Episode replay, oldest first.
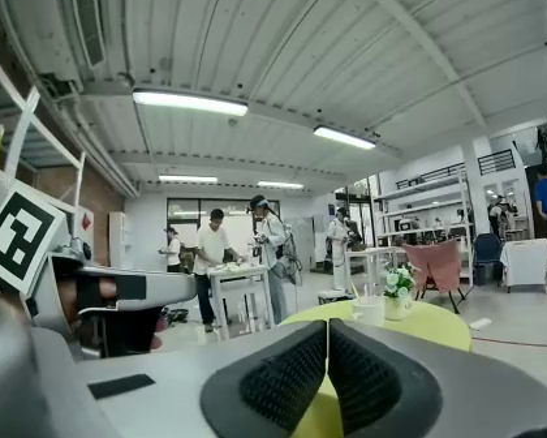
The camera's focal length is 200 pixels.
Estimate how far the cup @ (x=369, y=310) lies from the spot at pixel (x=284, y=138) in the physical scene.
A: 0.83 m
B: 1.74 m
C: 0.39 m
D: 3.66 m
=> D
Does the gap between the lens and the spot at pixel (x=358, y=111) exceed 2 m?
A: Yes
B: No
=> A
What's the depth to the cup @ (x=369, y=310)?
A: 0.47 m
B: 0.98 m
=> A
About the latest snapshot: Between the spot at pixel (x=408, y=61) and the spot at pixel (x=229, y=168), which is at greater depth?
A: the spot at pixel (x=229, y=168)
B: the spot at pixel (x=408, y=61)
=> A
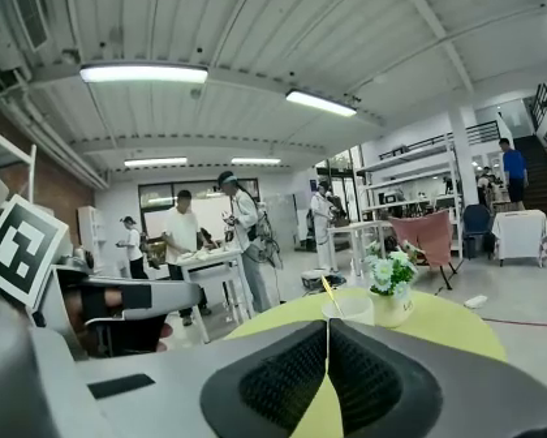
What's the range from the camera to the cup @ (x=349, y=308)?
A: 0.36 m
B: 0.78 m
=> A
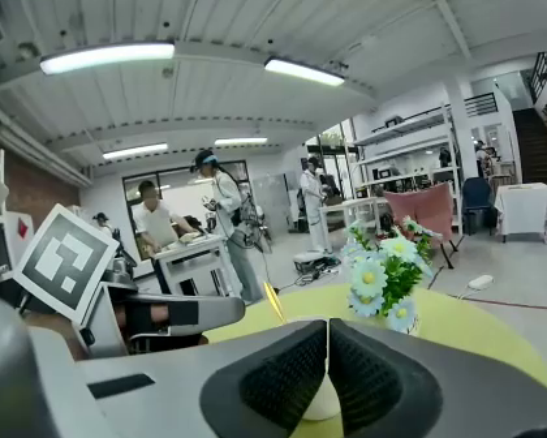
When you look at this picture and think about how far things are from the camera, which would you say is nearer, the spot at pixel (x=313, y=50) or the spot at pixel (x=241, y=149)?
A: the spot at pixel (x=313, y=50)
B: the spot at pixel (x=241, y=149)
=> A
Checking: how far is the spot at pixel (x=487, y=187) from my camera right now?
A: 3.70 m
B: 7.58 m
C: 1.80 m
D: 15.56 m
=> C
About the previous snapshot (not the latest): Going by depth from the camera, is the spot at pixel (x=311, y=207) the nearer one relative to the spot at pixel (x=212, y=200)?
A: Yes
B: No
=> A
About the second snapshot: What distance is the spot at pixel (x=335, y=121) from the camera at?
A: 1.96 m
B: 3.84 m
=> B
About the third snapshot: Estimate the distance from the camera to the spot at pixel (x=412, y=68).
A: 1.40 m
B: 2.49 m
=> B
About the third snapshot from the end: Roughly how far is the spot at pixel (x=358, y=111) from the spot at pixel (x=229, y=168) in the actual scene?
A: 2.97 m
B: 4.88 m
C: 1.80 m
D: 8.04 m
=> A
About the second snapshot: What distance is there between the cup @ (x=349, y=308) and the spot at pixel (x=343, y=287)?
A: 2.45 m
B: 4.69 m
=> A
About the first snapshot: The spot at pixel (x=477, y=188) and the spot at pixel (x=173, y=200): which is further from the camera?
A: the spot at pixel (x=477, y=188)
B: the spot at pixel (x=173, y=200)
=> B
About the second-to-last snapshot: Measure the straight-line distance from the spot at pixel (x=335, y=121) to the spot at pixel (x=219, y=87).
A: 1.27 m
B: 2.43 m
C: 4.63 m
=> B
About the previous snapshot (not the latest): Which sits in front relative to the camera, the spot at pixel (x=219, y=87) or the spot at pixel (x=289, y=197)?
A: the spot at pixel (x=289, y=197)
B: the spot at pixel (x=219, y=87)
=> B
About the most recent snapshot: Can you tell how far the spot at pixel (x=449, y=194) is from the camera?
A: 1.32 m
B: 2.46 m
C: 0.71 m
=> A
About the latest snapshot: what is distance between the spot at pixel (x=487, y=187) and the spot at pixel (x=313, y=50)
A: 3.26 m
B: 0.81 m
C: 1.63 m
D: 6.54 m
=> A
